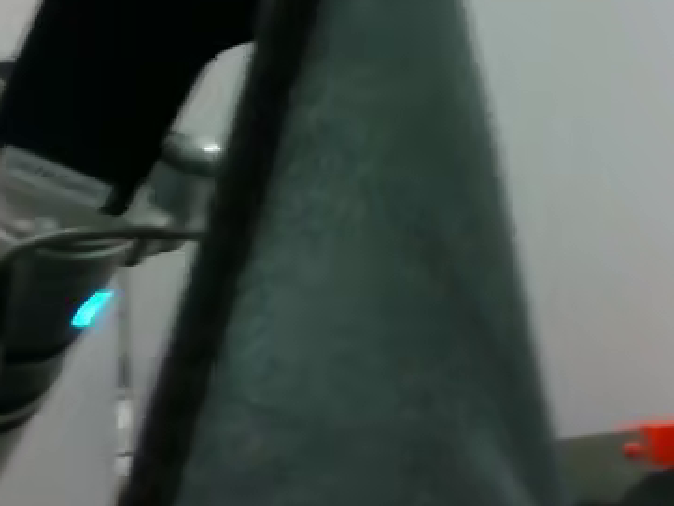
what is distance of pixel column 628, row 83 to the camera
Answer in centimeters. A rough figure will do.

70 centimeters

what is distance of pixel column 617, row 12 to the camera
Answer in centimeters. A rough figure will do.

69 centimeters

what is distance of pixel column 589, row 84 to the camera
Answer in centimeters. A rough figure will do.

69 centimeters

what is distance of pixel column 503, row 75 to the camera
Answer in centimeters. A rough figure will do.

68 centimeters

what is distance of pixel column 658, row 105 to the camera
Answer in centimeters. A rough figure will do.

71 centimeters

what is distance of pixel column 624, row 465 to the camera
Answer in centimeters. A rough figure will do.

62 centimeters

